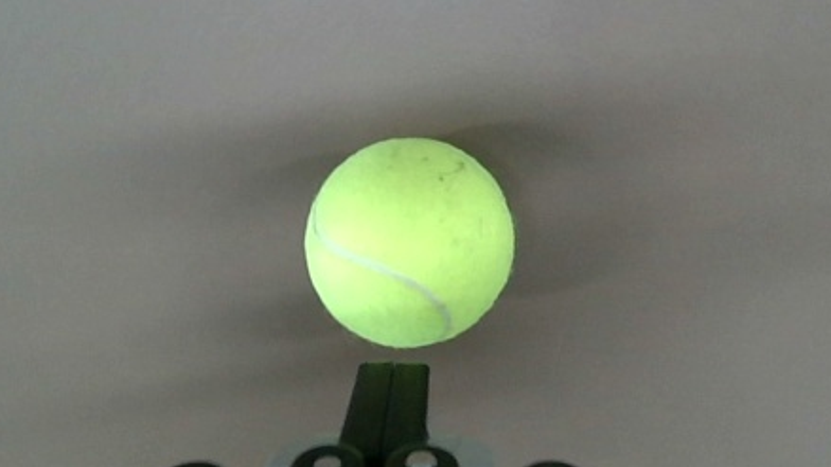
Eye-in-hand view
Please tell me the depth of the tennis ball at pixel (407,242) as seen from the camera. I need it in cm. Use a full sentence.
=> The tennis ball at pixel (407,242) sits 17.7 centimeters from the camera.
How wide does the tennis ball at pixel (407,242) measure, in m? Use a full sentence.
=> The real width of the tennis ball at pixel (407,242) is roughly 0.055 meters.
